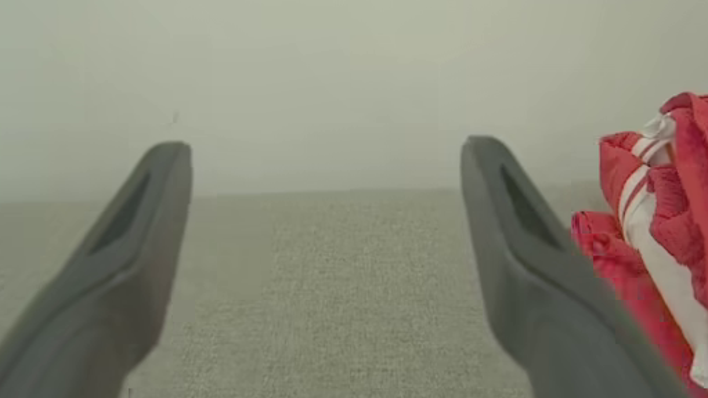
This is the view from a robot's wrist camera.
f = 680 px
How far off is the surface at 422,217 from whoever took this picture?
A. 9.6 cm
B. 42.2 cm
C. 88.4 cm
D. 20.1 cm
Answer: B
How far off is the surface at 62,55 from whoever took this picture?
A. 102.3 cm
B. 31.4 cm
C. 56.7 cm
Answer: C
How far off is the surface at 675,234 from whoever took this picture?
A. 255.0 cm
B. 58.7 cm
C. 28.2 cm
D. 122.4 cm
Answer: C
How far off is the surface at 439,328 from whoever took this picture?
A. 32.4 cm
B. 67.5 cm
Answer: A
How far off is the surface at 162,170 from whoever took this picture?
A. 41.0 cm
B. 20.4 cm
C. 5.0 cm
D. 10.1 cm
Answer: D
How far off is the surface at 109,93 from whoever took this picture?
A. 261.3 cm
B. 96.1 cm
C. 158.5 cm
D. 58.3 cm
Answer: D
